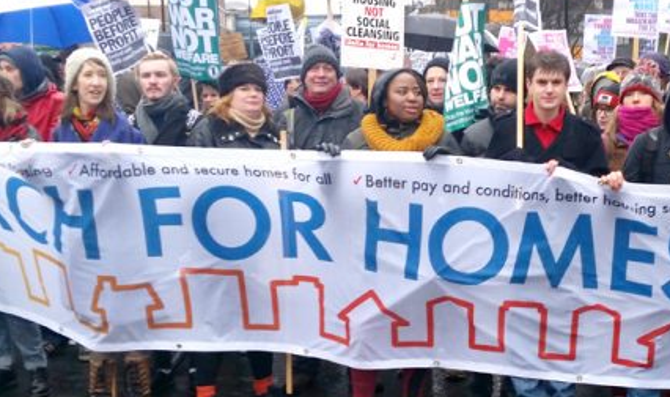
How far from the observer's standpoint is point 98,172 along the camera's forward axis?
16.7 ft

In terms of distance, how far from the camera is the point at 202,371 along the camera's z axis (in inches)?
204

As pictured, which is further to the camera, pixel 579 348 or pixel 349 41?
pixel 349 41

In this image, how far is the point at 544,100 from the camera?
4792mm

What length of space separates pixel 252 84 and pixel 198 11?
336 centimetres

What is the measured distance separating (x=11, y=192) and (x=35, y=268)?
430 millimetres

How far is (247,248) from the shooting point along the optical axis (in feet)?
16.4

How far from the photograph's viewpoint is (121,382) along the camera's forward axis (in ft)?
19.0

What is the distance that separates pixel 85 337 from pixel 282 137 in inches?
58.2

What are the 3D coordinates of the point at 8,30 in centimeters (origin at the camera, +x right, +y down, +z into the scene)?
(-366, -188, 1089)

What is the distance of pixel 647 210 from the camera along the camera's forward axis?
462 centimetres

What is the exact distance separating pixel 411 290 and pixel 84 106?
84.1 inches

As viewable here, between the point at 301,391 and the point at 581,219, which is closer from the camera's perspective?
the point at 581,219

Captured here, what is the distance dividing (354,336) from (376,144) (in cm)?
99

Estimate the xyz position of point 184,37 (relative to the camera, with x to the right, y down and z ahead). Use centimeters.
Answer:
(-130, -140, 840)

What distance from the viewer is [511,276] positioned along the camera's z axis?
4.76 meters

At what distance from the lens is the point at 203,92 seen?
9.66 metres

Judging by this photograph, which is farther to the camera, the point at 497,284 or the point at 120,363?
the point at 120,363

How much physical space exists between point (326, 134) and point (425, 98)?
0.84 metres

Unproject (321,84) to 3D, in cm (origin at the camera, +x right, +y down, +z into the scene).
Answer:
(-8, -67, 567)

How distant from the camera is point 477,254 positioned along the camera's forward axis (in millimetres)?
4766
